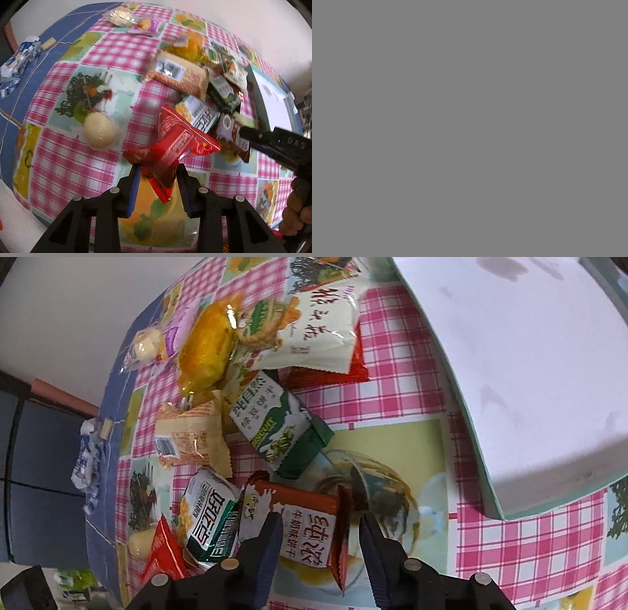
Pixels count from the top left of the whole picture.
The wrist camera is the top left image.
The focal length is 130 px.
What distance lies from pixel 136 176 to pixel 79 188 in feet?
0.29

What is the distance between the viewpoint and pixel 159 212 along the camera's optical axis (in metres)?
0.13

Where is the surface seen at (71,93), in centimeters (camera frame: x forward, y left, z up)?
(15.6, 13.0, 5.3)

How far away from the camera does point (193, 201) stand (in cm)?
6.6

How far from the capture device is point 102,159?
0.14 meters

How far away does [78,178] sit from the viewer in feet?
0.40

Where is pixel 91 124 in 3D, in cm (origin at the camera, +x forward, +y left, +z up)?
(11.5, 6.5, 0.3)

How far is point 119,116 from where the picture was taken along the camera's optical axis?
0.525ft

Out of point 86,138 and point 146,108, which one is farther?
point 146,108

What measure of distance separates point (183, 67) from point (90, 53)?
17.6 centimetres

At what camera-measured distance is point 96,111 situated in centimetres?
15.6

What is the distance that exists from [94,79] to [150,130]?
12.3 centimetres

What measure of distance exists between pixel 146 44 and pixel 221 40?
0.885 ft

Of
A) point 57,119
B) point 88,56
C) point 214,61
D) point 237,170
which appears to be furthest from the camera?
point 214,61

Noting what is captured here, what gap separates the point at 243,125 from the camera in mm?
164

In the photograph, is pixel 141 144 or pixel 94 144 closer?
pixel 94 144

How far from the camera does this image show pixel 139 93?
0.577ft
